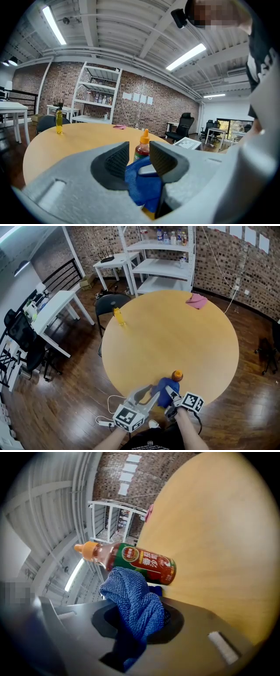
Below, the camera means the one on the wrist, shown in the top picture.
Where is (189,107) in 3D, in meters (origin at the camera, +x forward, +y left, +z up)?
(3.555, -3.051, 0.174)

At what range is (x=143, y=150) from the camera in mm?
197

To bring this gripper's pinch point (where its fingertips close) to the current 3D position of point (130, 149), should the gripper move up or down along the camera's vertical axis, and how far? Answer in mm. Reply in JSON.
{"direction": "down", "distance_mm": 193}

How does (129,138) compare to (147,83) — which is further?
(147,83)

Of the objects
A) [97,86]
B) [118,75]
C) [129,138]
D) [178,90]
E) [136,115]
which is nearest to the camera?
[129,138]

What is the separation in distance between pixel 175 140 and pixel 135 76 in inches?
97.38

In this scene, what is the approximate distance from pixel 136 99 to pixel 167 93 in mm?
1559

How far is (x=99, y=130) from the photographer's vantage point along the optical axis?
1.874 feet

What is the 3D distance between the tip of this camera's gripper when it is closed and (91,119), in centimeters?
168.7

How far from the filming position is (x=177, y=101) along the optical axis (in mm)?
3111

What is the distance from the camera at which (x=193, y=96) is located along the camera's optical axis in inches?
148.53

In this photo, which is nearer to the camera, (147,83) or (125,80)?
(125,80)

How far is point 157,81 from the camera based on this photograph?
8.589ft

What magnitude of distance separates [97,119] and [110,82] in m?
1.219

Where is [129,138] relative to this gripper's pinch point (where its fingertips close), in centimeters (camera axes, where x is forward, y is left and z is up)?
(42.9, 9.7, -19.4)

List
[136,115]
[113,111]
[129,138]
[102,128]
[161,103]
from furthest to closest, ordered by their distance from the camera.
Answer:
[161,103] > [136,115] > [113,111] > [102,128] > [129,138]

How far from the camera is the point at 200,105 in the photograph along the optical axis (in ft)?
13.863

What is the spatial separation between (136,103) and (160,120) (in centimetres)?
130.0

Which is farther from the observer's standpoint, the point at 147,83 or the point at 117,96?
the point at 147,83

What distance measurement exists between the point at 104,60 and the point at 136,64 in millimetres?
1141

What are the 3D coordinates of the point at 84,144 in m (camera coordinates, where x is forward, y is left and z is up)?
(0.290, 0.319, -0.199)

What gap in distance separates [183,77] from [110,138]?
3772 millimetres

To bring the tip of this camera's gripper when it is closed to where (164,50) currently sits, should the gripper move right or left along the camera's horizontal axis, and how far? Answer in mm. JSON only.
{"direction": "right", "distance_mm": 765}

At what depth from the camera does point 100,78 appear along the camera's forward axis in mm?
1787

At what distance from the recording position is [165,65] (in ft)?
7.346

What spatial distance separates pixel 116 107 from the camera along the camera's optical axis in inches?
80.24

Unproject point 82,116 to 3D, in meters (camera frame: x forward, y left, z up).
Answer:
(1.472, 1.556, -0.175)
